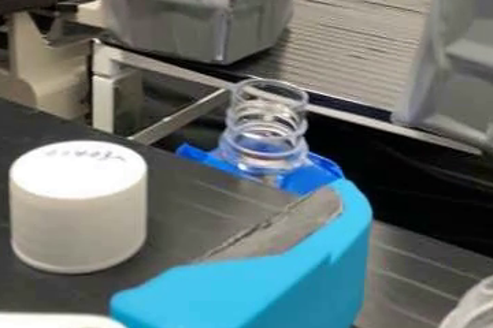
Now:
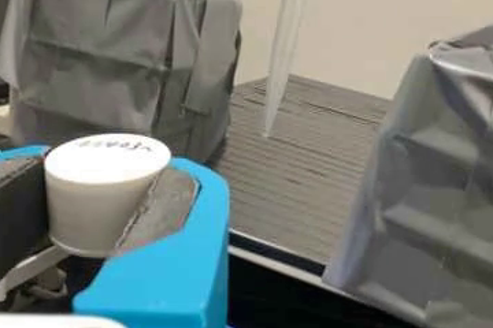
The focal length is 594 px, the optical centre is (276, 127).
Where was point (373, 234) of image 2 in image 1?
[437, 70]
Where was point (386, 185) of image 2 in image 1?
[449, 22]
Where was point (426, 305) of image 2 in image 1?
[487, 128]
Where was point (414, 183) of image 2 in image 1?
[474, 18]
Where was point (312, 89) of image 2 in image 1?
out of view
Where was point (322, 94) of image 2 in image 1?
out of view
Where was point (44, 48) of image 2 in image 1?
out of view
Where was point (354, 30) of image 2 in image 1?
out of view
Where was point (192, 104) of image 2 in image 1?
out of view
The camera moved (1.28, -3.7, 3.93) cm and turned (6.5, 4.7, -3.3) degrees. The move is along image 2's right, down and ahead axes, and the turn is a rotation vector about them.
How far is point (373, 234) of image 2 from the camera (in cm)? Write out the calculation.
Same point in image 1: (437, 70)
Lens distortion: small
Without the rotation = (437, 70) rotated by (-6.5, -4.7, 3.3) degrees = (386, 146)
Disparity in y = 146 − 234 = -88 px
Pixels from centre = 146 − 127 = 19 px
Depth = (focal length × move down − pixels from centre × move ahead) ÷ disparity = (594 × (-3.7) − 19 × 3.93) ÷ (-88) = (-2197.8 − 74.67) ÷ (-88) = -2272.47 ÷ (-88) = 25.8 cm
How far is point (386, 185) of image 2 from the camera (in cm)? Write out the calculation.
Same point in image 1: (449, 22)
Lens distortion: small
Without the rotation = (449, 22) rotated by (-6.5, -4.7, 3.3) degrees = (399, 100)
Disparity in y = 100 − 185 = -85 px
Pixels from centre = 100 − 127 = -27 px
Depth = (focal length × move down − pixels from centre × move ahead) ÷ disparity = (594 × (-3.7) − (-27) × 3.93) ÷ (-85) = (-2197.8 − (-106.11)) ÷ (-85) = -2091.69 ÷ (-85) = 24.6 cm
